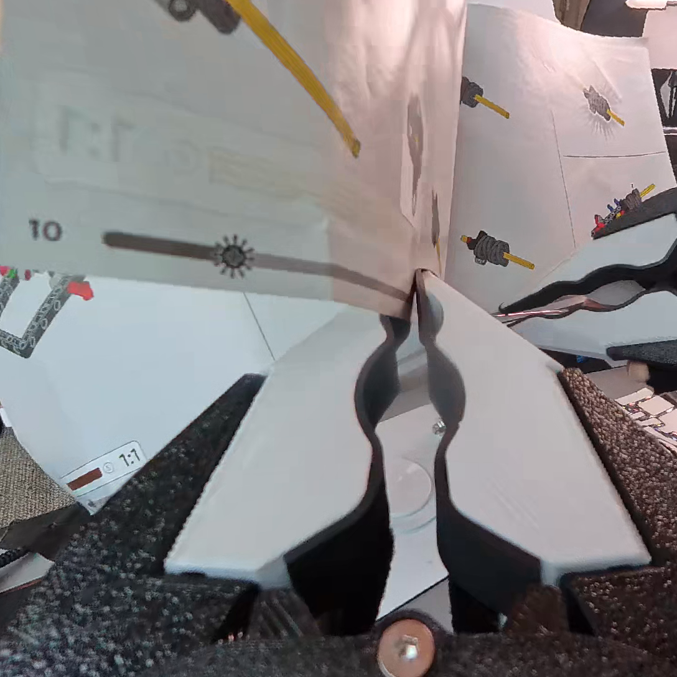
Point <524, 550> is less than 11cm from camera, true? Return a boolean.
true
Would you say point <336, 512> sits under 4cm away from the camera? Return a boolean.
false
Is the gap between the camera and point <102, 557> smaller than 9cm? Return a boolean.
true
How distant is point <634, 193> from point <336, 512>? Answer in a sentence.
The estimated distance from point <634, 193> to point <336, 512> is 38.3cm.
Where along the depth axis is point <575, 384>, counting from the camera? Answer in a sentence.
The camera is separated from point <575, 384> by 8.7cm.
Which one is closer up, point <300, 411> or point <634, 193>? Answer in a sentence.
Of point <300, 411> and point <634, 193>, nearest the camera position is point <300, 411>.
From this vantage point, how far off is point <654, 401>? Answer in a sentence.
In this image, the depth of point <654, 401> is roughly 47.0cm.
